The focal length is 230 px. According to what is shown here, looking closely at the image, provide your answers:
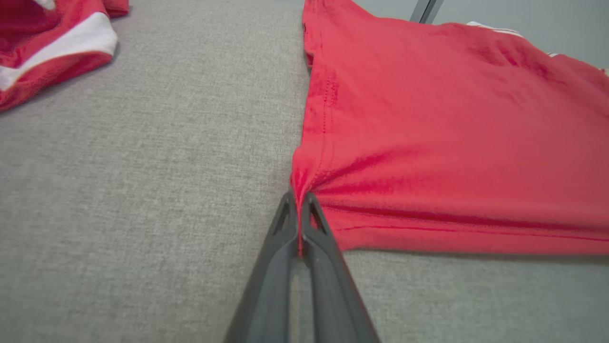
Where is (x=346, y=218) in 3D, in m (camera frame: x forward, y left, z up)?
(0.115, -0.021, -0.019)

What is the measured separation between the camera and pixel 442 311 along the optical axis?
0.099 metres

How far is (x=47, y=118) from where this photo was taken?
0.123 m

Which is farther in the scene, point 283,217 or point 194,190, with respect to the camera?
point 194,190

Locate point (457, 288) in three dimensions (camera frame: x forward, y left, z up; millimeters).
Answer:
(105, -71, -50)

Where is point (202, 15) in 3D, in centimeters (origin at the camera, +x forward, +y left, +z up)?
(22.3, 10.0, 16.1)

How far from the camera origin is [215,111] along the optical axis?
14.1cm

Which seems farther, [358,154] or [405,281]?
[358,154]

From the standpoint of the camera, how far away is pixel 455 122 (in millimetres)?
169

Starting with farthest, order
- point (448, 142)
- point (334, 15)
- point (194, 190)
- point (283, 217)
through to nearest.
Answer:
1. point (334, 15)
2. point (448, 142)
3. point (194, 190)
4. point (283, 217)

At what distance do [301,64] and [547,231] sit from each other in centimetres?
19.5

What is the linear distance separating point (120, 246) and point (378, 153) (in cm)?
13.2

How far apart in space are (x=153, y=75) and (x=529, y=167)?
0.259 metres

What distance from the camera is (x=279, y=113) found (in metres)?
0.147

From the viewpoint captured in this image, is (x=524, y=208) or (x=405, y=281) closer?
(x=405, y=281)

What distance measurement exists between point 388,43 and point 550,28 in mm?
747

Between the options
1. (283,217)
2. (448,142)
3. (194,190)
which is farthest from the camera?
(448,142)

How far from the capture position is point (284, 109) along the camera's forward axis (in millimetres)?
150

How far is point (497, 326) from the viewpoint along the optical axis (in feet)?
0.326

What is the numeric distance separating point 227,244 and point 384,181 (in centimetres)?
8.6

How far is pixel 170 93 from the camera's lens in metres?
0.145

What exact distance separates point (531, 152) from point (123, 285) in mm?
251

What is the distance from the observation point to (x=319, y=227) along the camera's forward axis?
0.286 ft
